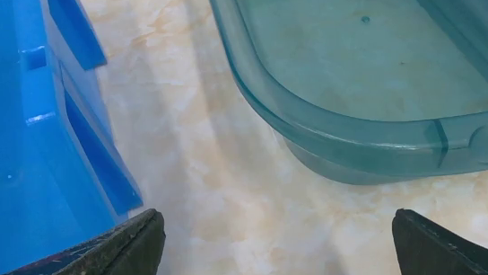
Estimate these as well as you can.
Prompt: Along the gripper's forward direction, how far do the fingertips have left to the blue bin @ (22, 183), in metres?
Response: 0.067 metres along the approach axis.

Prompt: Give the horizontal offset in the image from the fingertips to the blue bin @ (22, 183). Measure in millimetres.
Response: Just about 165 millimetres left.

